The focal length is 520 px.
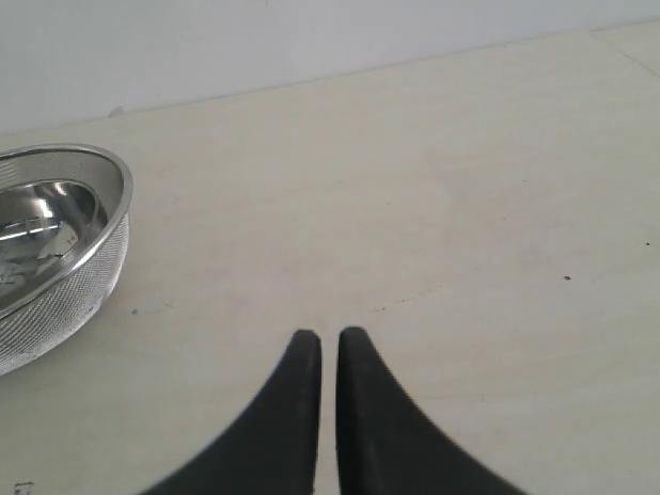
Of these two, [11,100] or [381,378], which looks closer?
[381,378]

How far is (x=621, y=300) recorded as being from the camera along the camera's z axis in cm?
31.3

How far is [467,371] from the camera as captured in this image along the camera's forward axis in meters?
0.29

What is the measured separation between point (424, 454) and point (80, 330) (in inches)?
13.61

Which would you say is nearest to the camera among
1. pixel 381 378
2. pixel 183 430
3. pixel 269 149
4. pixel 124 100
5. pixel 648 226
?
pixel 381 378

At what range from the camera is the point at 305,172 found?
0.48m

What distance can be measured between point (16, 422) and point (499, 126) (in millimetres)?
440

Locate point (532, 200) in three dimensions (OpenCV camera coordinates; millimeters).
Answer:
(153, -36, 398)

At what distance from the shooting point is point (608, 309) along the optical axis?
0.31m

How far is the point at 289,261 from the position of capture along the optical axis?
0.39m

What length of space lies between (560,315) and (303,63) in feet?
1.44

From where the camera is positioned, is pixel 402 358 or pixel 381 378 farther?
pixel 402 358

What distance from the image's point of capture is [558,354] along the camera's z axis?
0.953 ft

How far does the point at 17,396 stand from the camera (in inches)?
12.88

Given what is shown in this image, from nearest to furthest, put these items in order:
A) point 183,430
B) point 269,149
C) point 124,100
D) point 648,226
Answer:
1. point 183,430
2. point 648,226
3. point 269,149
4. point 124,100

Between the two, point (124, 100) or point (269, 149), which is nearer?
point (269, 149)

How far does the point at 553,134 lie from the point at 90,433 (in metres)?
0.42

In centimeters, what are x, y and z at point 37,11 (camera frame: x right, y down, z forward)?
(-30.6, -24.8, 54.8)

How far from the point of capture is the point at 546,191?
1.323 feet

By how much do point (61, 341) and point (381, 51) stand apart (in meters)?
0.47

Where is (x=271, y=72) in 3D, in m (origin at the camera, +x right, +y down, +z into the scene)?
(-0.070, -0.211, 0.625)

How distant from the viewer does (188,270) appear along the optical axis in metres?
0.40

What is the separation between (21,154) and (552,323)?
1.305ft
